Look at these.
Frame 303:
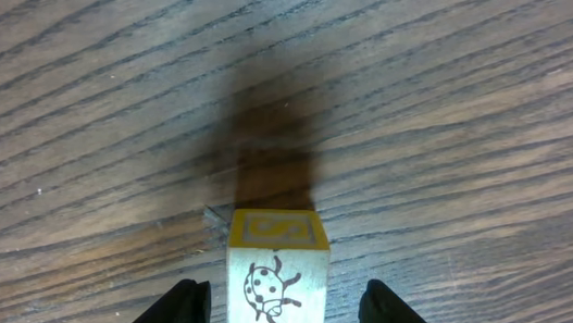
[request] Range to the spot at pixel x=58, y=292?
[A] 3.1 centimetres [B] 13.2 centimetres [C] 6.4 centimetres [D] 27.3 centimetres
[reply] [B]
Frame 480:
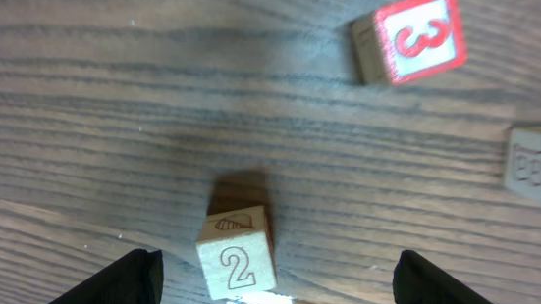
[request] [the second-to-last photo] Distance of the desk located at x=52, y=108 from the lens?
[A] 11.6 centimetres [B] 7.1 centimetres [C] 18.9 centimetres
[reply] [A]
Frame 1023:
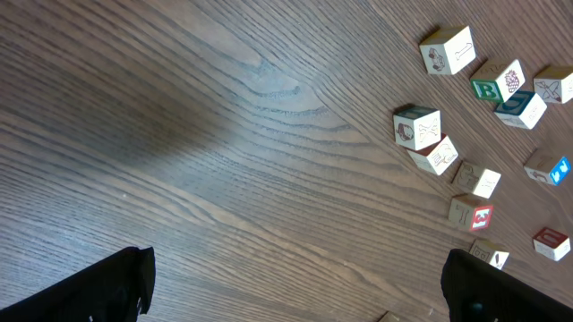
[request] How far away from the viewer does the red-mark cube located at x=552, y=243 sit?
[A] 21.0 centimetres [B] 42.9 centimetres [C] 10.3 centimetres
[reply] [B]
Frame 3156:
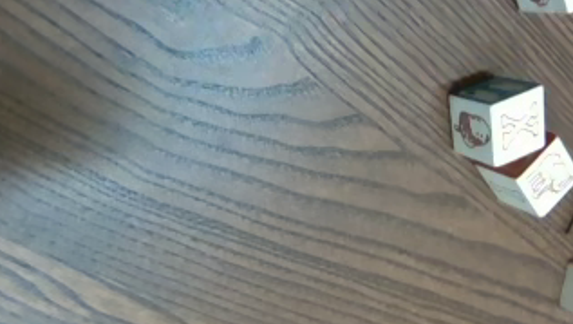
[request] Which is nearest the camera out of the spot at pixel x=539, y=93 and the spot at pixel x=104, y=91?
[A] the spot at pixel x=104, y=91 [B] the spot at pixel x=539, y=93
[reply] [A]
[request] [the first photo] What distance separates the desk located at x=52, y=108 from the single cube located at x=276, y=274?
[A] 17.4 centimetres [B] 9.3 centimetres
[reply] [B]
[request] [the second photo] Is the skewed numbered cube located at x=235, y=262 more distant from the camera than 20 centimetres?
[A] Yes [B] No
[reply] [B]
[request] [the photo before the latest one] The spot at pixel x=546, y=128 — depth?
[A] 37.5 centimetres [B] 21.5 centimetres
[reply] [A]
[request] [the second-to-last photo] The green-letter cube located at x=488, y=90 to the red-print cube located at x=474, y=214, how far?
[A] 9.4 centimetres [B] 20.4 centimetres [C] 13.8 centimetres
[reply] [C]
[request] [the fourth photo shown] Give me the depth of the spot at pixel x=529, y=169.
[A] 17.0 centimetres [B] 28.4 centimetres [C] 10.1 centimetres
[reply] [B]
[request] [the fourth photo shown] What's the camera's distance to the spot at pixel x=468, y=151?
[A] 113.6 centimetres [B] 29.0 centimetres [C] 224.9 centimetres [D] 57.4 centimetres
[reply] [B]
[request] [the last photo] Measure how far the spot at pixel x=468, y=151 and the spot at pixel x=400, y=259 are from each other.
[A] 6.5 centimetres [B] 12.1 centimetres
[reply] [A]
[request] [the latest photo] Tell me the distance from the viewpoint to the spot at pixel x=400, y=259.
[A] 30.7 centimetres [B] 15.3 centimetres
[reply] [A]
